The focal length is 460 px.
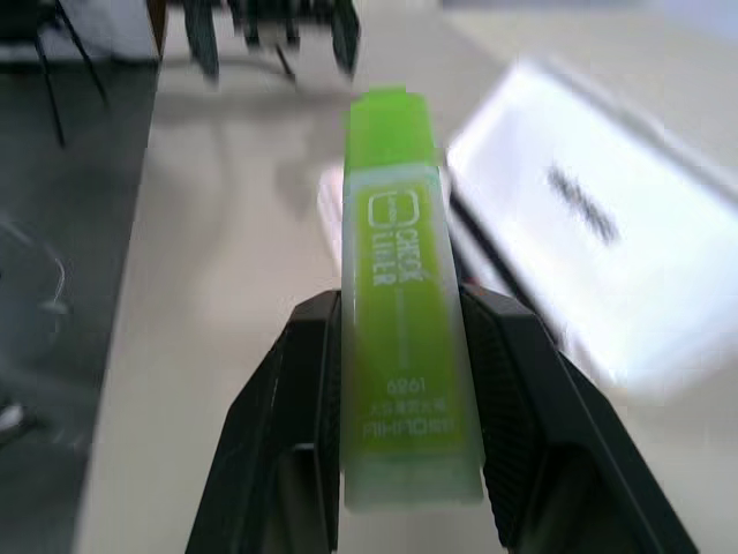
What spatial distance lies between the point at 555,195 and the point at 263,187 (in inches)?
7.45

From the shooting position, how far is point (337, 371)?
0.077 m

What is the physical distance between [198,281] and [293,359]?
0.650 feet

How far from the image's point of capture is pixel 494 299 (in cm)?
8.5

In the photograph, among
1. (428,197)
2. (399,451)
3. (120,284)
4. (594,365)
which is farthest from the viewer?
(120,284)

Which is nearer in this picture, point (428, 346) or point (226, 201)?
point (428, 346)

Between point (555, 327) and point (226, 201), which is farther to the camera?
point (226, 201)

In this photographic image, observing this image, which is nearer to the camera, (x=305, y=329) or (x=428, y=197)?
(x=305, y=329)

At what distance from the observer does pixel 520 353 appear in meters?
0.067

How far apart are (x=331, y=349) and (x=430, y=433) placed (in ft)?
0.071

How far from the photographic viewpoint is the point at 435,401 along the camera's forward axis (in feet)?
0.253

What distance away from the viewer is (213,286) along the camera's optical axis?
0.248 m

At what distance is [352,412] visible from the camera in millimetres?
79

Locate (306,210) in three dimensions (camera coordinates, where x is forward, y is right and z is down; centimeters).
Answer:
(30.1, -3.8, -4.3)

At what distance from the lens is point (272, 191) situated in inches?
12.36

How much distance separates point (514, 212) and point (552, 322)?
65mm

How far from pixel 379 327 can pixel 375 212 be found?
0.029 meters

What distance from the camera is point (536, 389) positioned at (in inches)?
2.42

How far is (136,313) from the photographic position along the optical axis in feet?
0.759

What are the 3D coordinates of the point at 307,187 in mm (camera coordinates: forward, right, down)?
(319, -39, -62)

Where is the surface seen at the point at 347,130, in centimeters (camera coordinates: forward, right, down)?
(12.6, -0.4, -4.0)

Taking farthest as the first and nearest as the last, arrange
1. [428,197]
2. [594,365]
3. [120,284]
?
[120,284], [594,365], [428,197]
